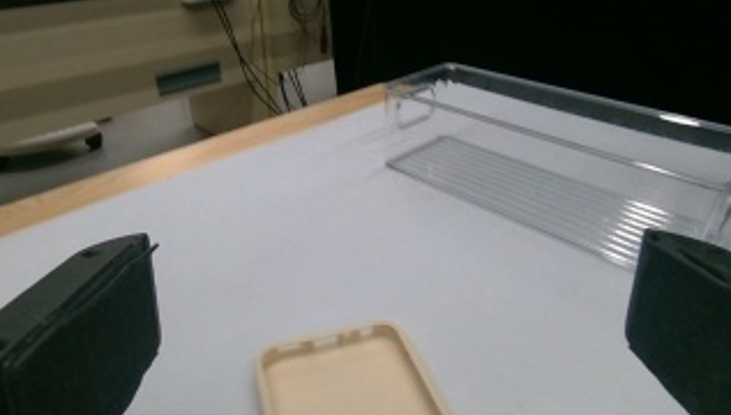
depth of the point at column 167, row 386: 24.6 centimetres
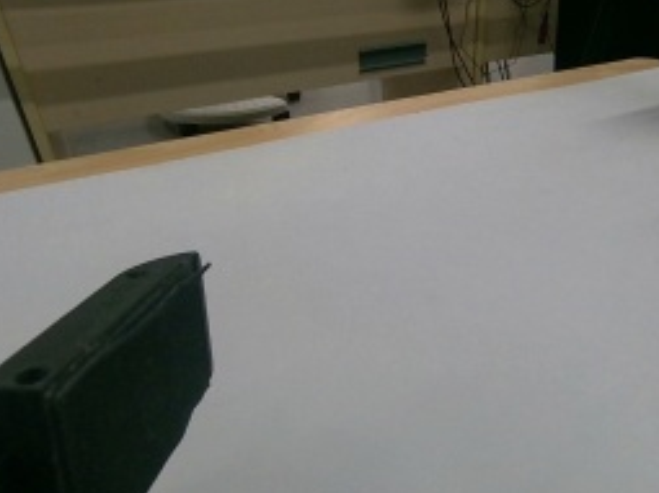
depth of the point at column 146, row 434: 7.8 centimetres
